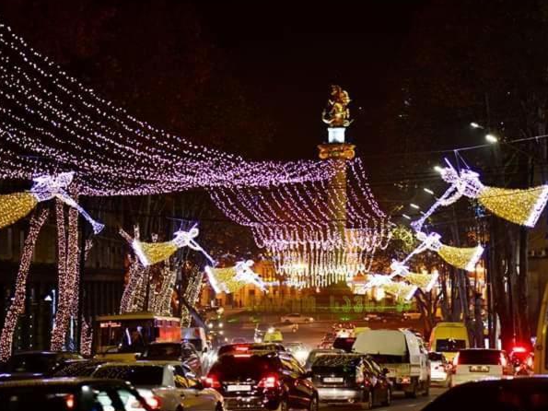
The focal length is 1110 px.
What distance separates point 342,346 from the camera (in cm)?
4426

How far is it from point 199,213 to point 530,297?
2278 centimetres

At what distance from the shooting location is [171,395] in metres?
19.4

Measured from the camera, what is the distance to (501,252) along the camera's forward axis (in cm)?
4972

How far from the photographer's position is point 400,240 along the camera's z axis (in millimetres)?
72538

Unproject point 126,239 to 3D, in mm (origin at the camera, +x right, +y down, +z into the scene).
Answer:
(-6487, 1480, 49008)

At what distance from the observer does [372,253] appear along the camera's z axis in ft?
260

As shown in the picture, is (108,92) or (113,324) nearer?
(108,92)

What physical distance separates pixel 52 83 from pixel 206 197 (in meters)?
27.0

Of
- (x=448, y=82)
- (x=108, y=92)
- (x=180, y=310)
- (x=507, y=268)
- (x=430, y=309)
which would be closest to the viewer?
(x=108, y=92)

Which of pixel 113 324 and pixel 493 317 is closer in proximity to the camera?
pixel 113 324

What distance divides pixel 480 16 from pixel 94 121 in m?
13.0

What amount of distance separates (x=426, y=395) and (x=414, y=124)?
658 inches

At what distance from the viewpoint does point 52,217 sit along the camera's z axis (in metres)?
50.0

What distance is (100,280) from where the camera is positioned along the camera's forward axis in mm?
60661

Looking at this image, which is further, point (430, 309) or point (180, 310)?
point (430, 309)

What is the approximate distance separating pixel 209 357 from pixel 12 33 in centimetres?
2125

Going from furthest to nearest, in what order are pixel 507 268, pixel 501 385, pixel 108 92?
pixel 507 268 > pixel 108 92 > pixel 501 385

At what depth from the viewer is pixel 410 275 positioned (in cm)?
6903

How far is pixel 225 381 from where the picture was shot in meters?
24.2

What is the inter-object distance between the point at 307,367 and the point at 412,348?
345cm

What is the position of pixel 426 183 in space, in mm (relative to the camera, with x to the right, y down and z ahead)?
(8285, -1173, 60300)

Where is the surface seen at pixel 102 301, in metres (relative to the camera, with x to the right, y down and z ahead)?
(-9.46, 5.32, 61.47)
